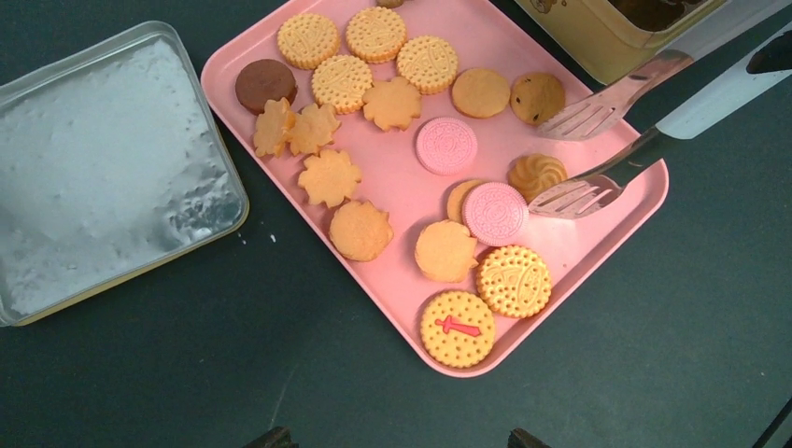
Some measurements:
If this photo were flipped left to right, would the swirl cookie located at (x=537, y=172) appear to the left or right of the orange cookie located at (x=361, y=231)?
left
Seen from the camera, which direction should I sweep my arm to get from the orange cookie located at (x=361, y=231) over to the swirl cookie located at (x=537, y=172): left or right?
right
